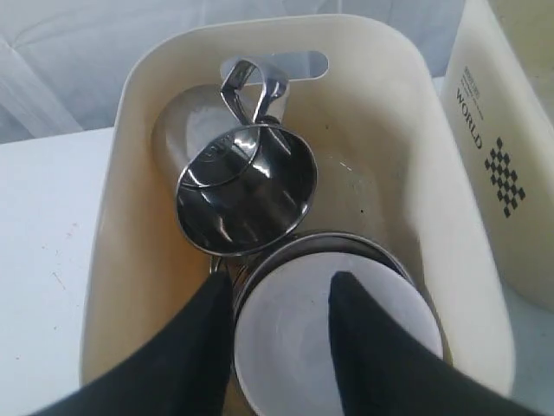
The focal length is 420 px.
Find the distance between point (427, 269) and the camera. 25.8 centimeters
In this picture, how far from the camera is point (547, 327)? 30.5 centimeters
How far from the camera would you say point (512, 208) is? 27.9 centimeters
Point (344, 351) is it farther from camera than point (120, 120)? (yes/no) no
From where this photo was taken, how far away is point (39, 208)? 38.7 centimeters
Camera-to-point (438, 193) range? 22.9 centimeters
